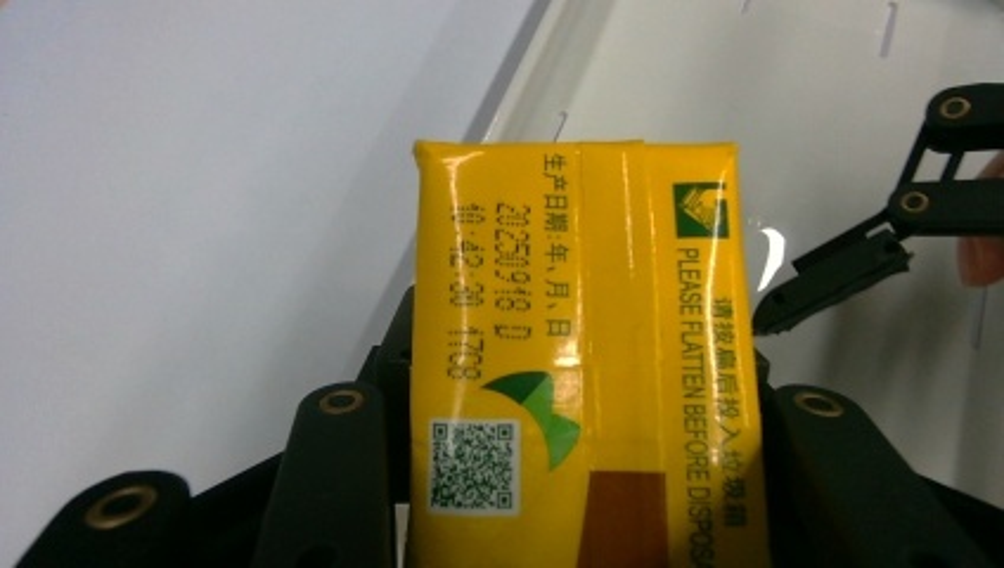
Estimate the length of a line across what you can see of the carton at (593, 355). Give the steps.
True size ≈ 4.7 cm
Endpoints: (413, 355), (754, 355)
Size in pixels = 754 - 413 = 341 px
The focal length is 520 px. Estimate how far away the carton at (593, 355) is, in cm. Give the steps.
Depth = focal length * true size / size in pixels = 520 * 4.7 / 341 = 7.2 cm
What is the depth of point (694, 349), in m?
0.070
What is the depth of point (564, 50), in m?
0.220
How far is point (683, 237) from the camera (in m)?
0.072
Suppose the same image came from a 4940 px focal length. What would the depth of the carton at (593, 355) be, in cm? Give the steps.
Depth = focal length * true size / size in pixels = 4940 * 4.7 / 341 = 68.1 cm
